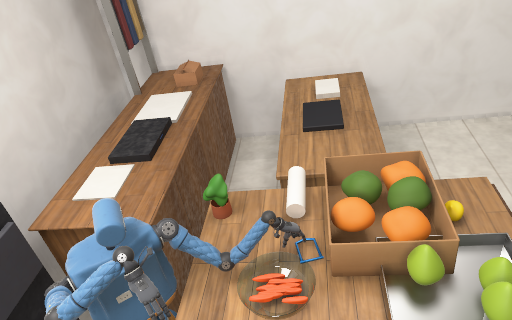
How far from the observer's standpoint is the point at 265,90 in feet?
14.58

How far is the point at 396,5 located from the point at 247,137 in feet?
6.98

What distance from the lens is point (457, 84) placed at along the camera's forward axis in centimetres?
418.2

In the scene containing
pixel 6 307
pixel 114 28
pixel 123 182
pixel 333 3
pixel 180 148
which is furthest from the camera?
pixel 333 3

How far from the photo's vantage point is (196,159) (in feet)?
10.70

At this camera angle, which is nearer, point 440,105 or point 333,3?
point 333,3

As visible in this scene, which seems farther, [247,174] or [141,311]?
[247,174]

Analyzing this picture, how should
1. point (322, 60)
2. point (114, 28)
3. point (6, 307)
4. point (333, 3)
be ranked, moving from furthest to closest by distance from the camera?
point (322, 60) > point (333, 3) > point (114, 28) > point (6, 307)

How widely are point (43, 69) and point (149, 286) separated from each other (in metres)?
2.57

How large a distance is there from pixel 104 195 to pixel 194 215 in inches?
30.12

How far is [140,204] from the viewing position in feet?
8.05

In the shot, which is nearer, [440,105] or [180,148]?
[180,148]

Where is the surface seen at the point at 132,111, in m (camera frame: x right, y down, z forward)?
(-1.122, -0.441, 3.628)

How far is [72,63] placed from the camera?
141.98 inches

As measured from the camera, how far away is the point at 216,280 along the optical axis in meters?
2.00

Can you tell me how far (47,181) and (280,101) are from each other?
2.49m

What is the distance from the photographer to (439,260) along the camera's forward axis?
1.68m

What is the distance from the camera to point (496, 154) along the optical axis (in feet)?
12.51

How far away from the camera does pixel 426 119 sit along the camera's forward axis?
444.6 centimetres

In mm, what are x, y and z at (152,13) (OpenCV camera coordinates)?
(-1058, -1498, 4082)

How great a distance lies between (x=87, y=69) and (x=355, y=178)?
2909 millimetres

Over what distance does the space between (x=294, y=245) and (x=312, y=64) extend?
259.1cm

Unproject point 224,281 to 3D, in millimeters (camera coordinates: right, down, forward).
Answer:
(-157, 606, 1990)
